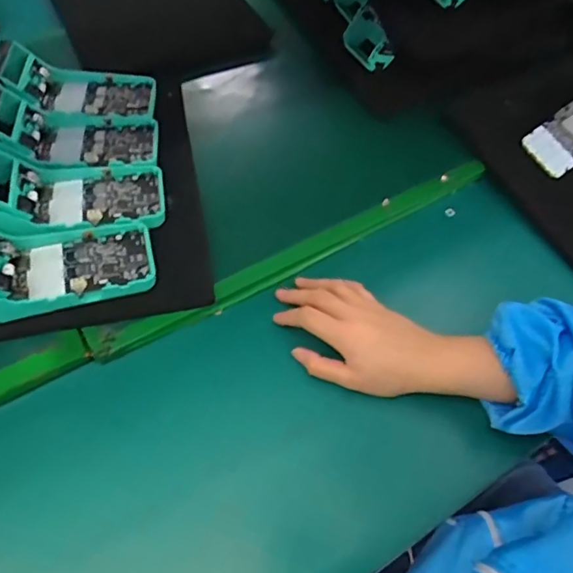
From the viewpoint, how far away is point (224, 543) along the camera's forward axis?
523 millimetres

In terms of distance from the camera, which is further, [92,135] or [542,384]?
[92,135]

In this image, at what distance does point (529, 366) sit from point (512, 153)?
39.7 centimetres

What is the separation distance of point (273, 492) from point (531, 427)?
28.4 cm

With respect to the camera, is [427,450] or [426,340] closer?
[426,340]

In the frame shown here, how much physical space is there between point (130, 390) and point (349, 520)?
0.277 meters

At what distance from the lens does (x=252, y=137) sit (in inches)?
28.62

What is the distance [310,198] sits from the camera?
82.5cm

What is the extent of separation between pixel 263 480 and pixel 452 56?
603mm

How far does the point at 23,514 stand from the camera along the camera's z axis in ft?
1.596

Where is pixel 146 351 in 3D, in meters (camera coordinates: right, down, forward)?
(-0.143, 0.068, 0.515)

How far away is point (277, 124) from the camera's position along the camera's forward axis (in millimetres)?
693

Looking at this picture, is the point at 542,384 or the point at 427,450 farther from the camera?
the point at 427,450

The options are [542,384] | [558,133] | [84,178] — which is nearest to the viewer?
[542,384]

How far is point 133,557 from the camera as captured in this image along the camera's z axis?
0.505 meters

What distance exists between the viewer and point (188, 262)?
54.8cm

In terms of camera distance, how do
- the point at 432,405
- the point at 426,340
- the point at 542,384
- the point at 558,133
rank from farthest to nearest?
the point at 558,133, the point at 432,405, the point at 426,340, the point at 542,384

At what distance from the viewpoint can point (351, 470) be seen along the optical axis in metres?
0.525

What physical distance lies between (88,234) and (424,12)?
475 millimetres

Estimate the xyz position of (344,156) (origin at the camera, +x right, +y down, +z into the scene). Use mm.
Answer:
(88, -193, 732)

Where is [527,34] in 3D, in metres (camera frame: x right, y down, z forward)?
(0.320, -0.334, 0.635)

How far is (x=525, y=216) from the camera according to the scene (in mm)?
596

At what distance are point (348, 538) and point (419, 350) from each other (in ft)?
0.792
